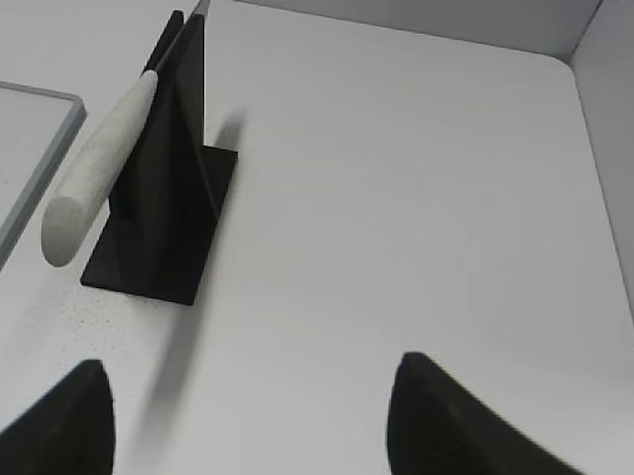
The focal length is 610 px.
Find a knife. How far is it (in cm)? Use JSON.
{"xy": [97, 156], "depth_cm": 28.1}
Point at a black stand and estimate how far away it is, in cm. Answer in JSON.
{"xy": [166, 189], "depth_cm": 39.5}
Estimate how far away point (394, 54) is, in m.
0.61
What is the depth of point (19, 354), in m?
0.38
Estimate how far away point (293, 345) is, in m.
0.40
